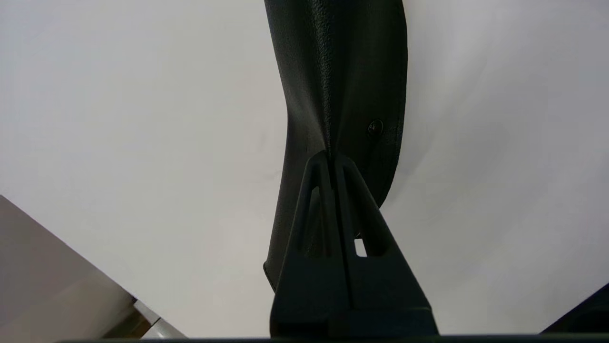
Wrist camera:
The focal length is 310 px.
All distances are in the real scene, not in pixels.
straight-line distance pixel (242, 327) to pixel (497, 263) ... 0.259 meters
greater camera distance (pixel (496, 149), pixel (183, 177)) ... Pixel (183, 177)
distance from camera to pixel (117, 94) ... 0.293 meters
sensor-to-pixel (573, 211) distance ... 0.199 meters
